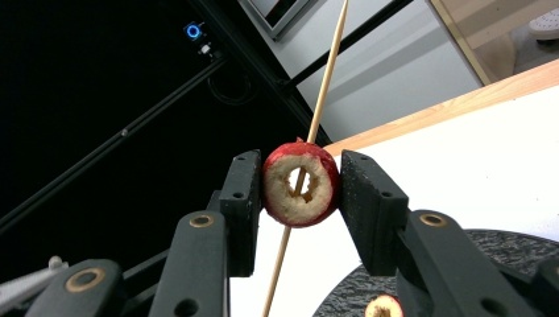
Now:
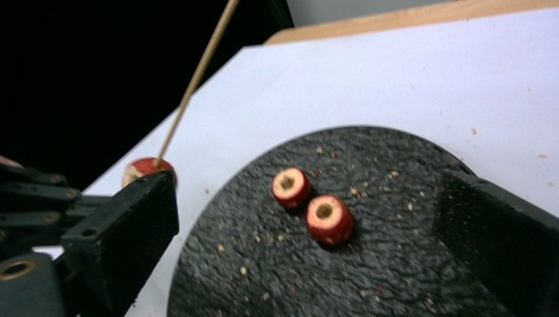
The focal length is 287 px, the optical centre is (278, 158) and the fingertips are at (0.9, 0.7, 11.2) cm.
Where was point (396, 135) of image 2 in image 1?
[496, 237]
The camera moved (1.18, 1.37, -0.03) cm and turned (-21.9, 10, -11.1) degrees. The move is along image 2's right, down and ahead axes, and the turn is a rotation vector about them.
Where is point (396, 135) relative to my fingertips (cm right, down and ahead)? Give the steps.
Same point in image 1: (496, 237)
Lens distortion: small
With the camera's turn undone = (496, 237) rotated by (21.9, -10, 11.1) degrees = (411, 154)
Disparity in y = 154 - 135 = 19 px
Pixels from centre = 154 - 158 = -4 px
Depth = (focal length × move down - pixels from centre × move ahead) / disparity = (287 × 1.37 - (-4) × (-0.03)) / 19 = (393.19 - 0.12) / 19 = 393.07 / 19 = 20.7 cm
Right of the camera = (x - centre x) × depth / focal length = (396 - 278) × 20.7 / 287 = 8.5 cm
Down from the camera = (y - centre y) × depth / focal length = (135 - 158) × 20.7 / 287 = -1.7 cm
From the fingertips = (right, down, depth) - fingertips = (8.5, -1.7, 20.7) - (0.9, 0.7, 11.2) = (7.6, -2.4, 9.5) cm
Between the fingers? no
